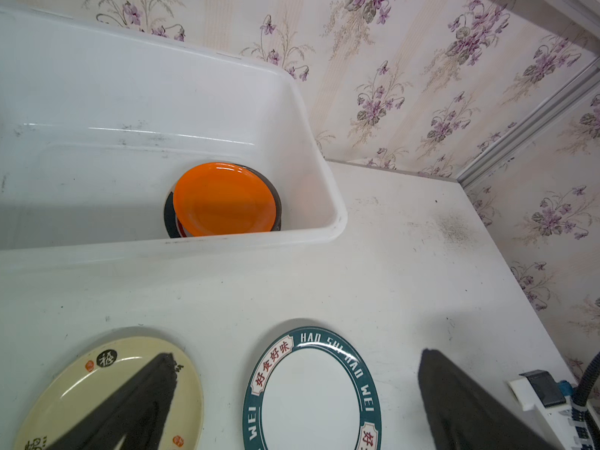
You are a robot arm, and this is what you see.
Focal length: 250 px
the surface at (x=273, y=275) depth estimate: 15.5 in
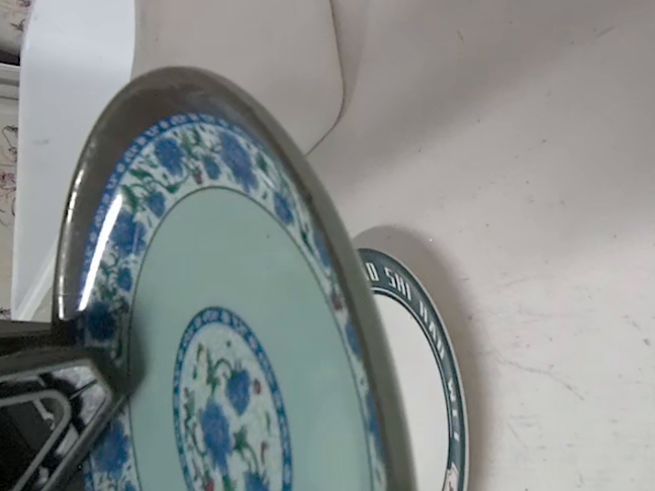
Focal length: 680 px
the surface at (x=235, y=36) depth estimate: 15.6 in
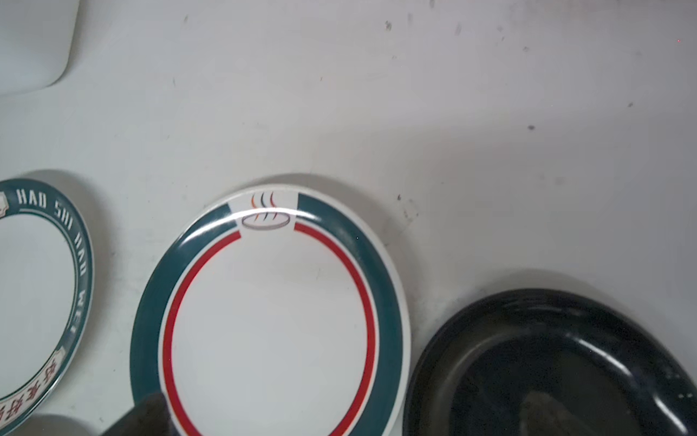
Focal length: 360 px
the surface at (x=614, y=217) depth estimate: 9.0 in
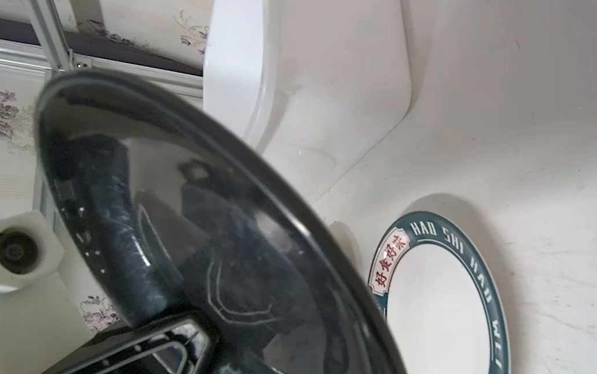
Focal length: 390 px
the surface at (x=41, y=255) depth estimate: 8.3 in
